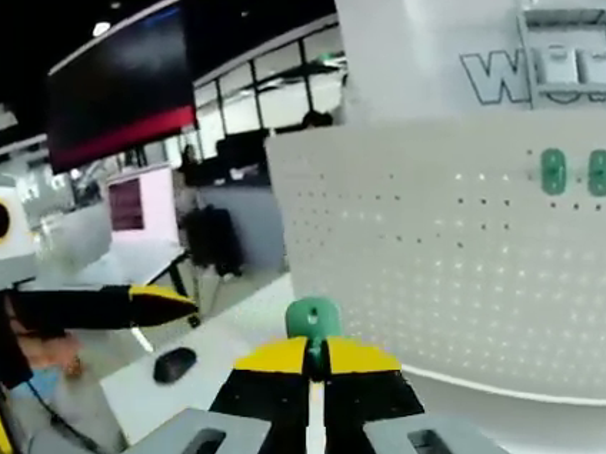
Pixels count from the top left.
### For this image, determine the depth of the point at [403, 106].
Roughly 2.433 m.

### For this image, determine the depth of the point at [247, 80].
Roughly 4.578 m.

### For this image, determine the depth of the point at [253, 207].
Roughly 2.564 m.

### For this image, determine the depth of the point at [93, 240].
Roughly 3.222 m.

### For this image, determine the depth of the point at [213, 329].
Roughly 0.624 m.

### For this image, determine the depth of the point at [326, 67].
Roughly 3.583 m.

